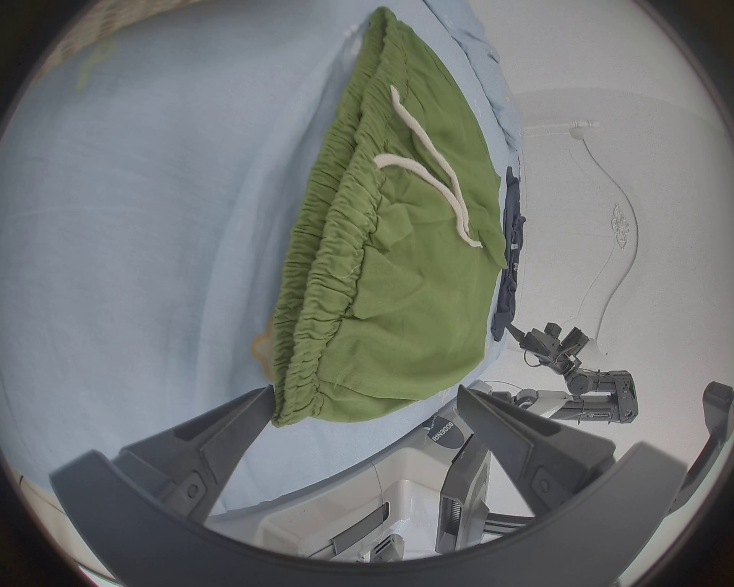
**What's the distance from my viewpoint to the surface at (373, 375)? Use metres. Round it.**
about 0.13 meters

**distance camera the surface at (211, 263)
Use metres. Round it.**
about 0.07 meters

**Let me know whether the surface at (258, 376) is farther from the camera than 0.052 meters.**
yes

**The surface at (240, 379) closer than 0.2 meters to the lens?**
yes

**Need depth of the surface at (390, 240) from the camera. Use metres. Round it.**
about 0.12 meters

